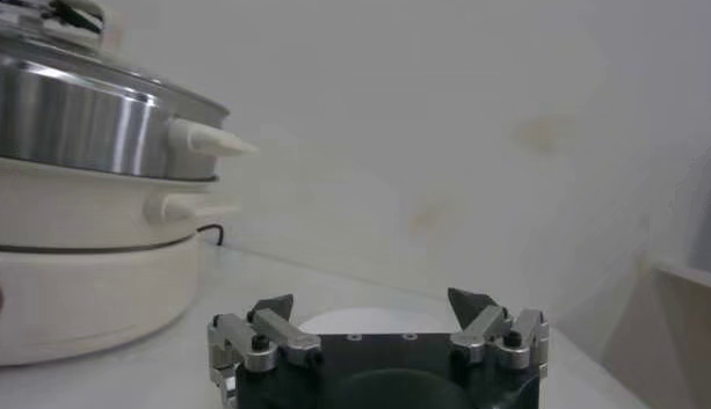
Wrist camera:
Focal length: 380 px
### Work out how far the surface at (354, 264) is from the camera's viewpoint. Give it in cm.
Roughly 68.9 cm.

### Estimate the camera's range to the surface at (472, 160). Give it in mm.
Somewhere near 668 mm.

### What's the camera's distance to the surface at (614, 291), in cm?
Maybe 66.7 cm.

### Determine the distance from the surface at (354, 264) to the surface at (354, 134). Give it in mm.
Roughly 232 mm in a straight line.

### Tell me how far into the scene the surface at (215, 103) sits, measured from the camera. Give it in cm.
The camera is 35.8 cm from the surface at (215, 103).

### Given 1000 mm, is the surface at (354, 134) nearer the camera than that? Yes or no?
Yes

